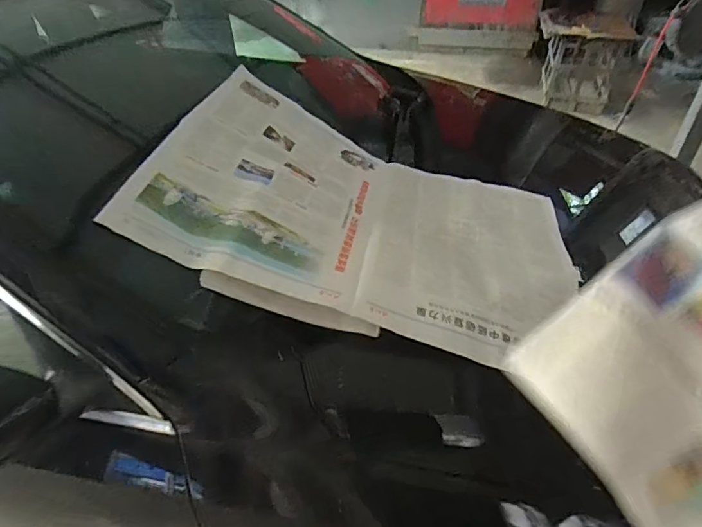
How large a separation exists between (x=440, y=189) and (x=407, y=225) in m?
0.178

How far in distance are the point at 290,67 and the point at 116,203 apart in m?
1.389

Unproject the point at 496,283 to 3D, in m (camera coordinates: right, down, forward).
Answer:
(0.249, 0.034, 0.811)

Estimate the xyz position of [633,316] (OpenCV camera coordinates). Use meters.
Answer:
(0.316, 0.059, 0.531)

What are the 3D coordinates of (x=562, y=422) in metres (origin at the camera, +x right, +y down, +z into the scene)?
(0.221, 0.166, 0.496)

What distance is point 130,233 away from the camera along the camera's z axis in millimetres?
679

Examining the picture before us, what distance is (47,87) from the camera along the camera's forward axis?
1738 mm

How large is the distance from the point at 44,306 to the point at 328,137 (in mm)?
639

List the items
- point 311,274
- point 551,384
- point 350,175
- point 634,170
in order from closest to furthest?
1. point 551,384
2. point 311,274
3. point 350,175
4. point 634,170

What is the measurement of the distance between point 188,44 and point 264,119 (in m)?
1.164

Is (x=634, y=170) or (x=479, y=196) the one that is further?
(x=634, y=170)

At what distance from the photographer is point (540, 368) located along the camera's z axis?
541 millimetres

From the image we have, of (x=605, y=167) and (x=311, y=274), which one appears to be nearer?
(x=311, y=274)

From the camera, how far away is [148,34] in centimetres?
188.9

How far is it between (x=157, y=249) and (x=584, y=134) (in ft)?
7.493

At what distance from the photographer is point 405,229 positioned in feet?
3.031

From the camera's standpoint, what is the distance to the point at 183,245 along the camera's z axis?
2.322ft

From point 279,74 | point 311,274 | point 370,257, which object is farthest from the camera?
point 279,74

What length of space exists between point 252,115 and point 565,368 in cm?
74.3

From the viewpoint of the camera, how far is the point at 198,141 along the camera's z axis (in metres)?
0.826

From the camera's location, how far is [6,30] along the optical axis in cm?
159.6

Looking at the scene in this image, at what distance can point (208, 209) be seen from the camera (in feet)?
2.477

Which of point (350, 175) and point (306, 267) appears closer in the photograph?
point (306, 267)
